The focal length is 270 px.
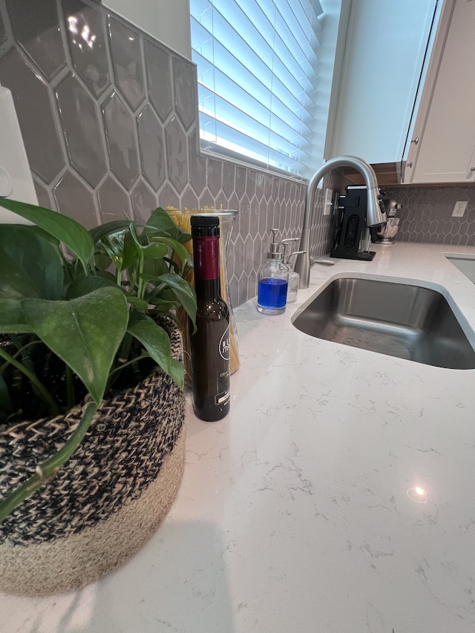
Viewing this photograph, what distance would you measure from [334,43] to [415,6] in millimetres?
461

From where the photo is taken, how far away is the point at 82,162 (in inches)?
14.4

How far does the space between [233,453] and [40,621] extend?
0.68 feet

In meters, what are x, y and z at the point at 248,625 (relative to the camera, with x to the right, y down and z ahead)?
(0.01, 0.24, 0.20)

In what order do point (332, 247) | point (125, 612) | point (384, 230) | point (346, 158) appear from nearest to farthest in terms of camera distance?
1. point (125, 612)
2. point (346, 158)
3. point (332, 247)
4. point (384, 230)

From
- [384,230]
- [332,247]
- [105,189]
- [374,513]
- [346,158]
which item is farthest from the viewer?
[384,230]

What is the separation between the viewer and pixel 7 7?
0.90ft

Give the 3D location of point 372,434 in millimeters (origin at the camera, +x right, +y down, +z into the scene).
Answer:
(189, 165, 373)

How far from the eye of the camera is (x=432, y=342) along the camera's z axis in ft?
3.29

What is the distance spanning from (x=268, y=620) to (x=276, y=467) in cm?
13

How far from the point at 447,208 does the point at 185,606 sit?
2.83 m

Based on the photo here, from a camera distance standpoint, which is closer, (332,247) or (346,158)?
(346,158)

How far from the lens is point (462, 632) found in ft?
0.66

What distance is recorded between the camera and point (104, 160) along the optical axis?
390mm

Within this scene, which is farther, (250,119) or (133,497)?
(250,119)

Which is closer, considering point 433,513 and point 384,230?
point 433,513

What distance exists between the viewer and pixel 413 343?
3.59ft

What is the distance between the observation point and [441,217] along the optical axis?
2189mm

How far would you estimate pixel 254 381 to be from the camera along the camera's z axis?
48 cm

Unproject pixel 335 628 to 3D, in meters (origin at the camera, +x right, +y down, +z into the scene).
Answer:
(0.07, 0.24, 0.20)

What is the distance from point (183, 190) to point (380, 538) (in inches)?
23.7

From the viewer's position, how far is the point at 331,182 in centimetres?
147

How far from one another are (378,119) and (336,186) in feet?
1.24
